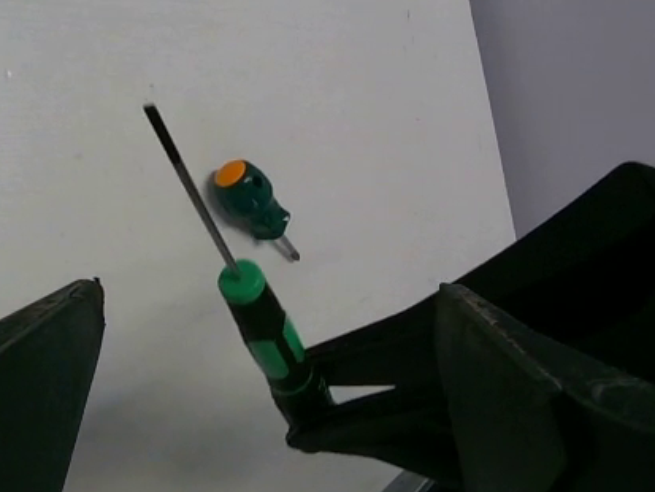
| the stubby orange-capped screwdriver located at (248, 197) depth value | 39.0 centimetres |
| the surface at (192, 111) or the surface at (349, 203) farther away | The surface at (349, 203) |
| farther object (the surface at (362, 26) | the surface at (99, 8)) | The surface at (362, 26) |
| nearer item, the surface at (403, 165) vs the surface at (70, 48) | The surface at (70, 48) |
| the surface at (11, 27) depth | 30.5 centimetres |
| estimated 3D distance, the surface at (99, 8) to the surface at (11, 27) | 5.7 centimetres |
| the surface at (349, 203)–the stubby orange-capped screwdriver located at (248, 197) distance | 15.1 centimetres |
